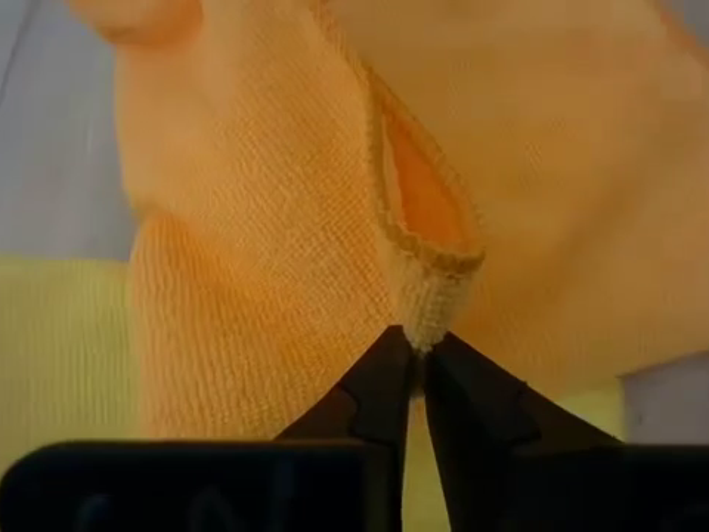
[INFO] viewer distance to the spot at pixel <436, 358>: 9 cm
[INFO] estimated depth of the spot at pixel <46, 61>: 23 cm
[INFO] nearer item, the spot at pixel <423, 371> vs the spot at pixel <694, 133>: The spot at pixel <423, 371>
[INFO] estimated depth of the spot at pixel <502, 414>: 6 cm
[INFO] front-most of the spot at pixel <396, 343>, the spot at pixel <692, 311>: The spot at pixel <396, 343>
